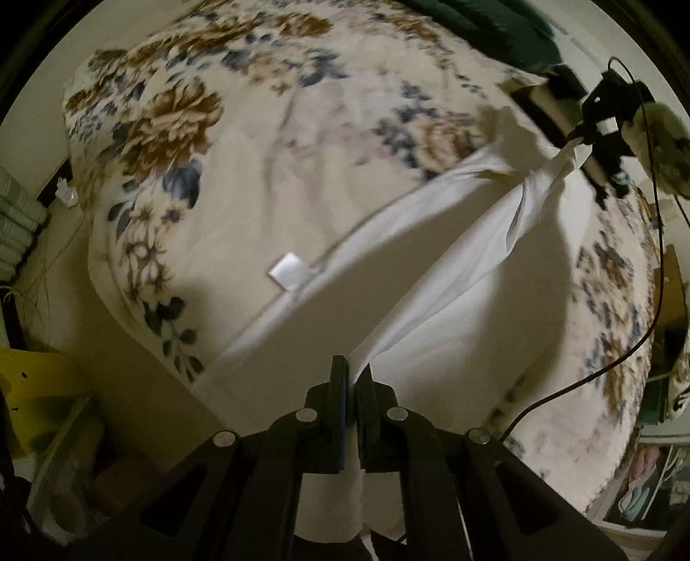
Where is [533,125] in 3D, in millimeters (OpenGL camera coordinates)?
(373, 331, -341)

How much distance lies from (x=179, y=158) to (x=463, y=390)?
34.9 cm

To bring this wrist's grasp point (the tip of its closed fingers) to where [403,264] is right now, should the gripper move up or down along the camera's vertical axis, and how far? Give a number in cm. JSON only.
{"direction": "up", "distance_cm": 5.9}

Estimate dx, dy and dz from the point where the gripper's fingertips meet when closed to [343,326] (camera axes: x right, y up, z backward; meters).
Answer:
(-0.001, 0.008, -0.076)

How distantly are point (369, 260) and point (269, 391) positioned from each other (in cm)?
13.3

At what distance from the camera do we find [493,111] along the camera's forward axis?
1.012ft

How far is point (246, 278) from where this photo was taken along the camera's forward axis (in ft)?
0.675

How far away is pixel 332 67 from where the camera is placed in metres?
0.244

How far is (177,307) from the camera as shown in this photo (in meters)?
0.190

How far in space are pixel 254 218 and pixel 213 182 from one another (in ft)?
0.203

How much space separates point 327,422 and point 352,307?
0.144 metres

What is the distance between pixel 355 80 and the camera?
24.6 cm

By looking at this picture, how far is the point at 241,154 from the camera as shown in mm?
221

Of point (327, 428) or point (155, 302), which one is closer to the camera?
point (327, 428)

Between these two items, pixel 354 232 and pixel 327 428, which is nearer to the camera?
pixel 327 428

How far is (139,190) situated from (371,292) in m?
0.258

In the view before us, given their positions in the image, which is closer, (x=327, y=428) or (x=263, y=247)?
(x=327, y=428)

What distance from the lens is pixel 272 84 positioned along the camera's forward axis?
0.226 m

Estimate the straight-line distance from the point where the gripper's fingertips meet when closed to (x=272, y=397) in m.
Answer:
0.095

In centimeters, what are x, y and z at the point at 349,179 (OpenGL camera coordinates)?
(0.3, 10.4, -22.6)

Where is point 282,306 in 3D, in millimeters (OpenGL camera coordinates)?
(-50, -11, -205)

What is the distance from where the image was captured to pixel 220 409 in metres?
0.182

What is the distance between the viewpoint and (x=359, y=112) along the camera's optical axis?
9.25 inches

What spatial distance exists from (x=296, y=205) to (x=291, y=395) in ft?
0.522

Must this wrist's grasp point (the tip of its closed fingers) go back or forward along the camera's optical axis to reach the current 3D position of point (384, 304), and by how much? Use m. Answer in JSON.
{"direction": "forward", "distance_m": 0.082}
